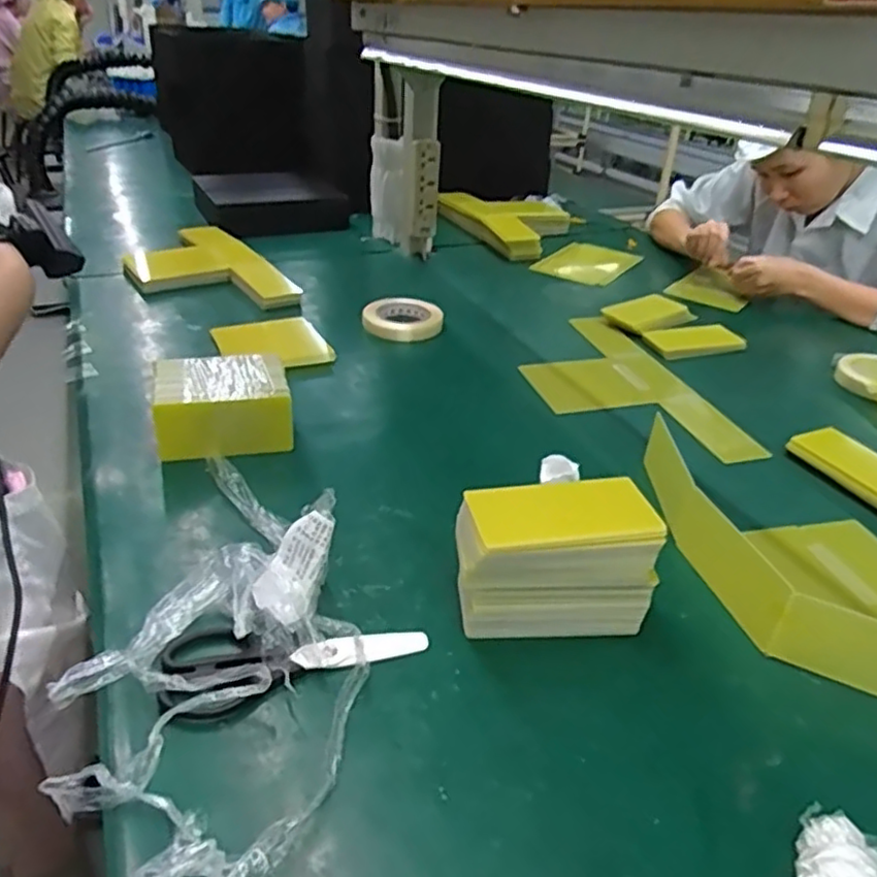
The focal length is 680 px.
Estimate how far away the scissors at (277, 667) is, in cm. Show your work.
Edge pixels: (164, 711), (415, 632)
Physical span across the line of sight ≈ 19.6 cm
Span in the image = √((415 - 164)² + (711 - 632)²) = 263 px
Distance = focal length · physical span / span in the image = 680 · 19.6 / 263 = 50.7 cm
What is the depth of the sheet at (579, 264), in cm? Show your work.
Edge pixels: (530, 269), (642, 257)
Physical span across the line of sight ≈ 23.5 cm
Span in the image = √((642 - 530)² + (269 - 257)²) = 113 px
Distance = focal length · physical span / span in the image = 680 · 23.5 / 113 = 141.4 cm
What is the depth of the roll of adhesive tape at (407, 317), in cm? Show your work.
Edge pixels: (361, 318), (443, 318)
Physical span across the line of sight ≈ 13.0 cm
Span in the image = 443 - 361 = 82 px
Distance = focal length · physical span / span in the image = 680 · 13.0 / 82 = 107.8 cm
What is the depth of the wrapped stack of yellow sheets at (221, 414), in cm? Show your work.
Edge pixels: (150, 408), (292, 408)
Physical span across the line of sight ≈ 16.0 cm
Span in the image = 292 - 150 = 142 px
Distance = focal length · physical span / span in the image = 680 · 16.0 / 142 = 76.6 cm
